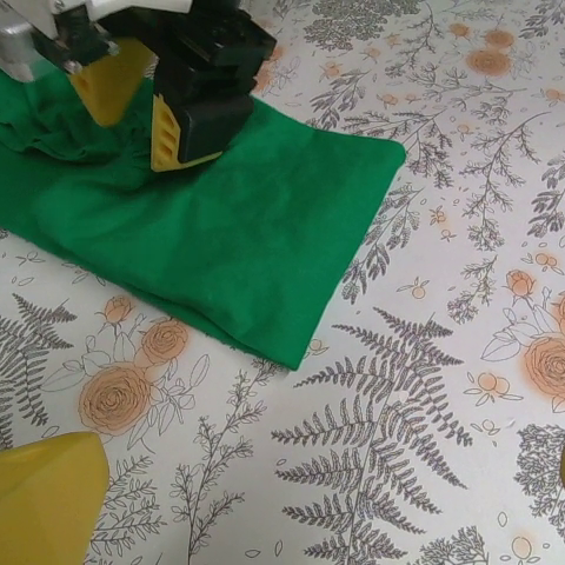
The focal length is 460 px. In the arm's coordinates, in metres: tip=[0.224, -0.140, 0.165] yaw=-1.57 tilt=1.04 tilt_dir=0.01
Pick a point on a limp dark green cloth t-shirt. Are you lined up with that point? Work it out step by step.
Limp dark green cloth t-shirt: pixel (240, 246)
Going straight down, the gripper lands at: (342, 527)
Gap right in the picture ≈ -0.056 m
Gap up in the picture ≈ 0.149 m
Picture right, in the arm's axes = (cos(yaw), sin(yaw)) = (cos(-1.57), sin(-1.57)) = (0.001, -1.000)
Picture up, in the arm's axes = (-sin(yaw), cos(yaw)) = (1.000, 0.001)
Move = gap right * picture right + gap up * picture up = -0.056 * (0.001, -1.000) + 0.149 * (1.000, 0.001) = (0.149, 0.056) m
Target = tip + move = (0.224, -0.140) + (0.149, 0.056) = (0.373, -0.084) m
Distance to move = sqrt(0.149^2 + 0.056^2) = 0.159 m
Lined up (within 0.02 m)? 0.159 >= 0.02, so no
